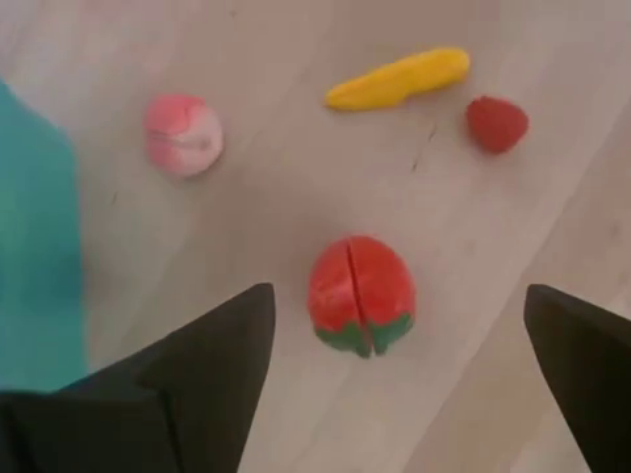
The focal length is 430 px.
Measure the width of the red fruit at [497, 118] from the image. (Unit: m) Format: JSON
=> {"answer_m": 0.026}
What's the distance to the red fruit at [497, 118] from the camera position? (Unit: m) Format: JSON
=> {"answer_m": 0.183}
